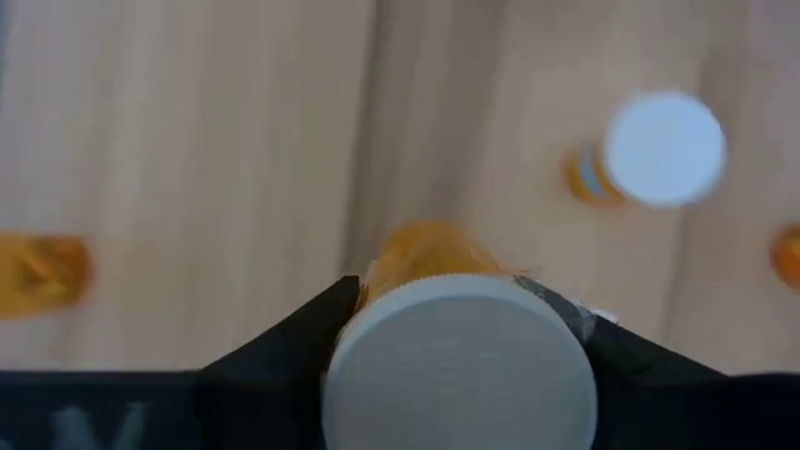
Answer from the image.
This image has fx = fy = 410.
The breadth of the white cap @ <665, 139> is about 4.6 centimeters.
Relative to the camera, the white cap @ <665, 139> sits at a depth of 16.2 centimeters.
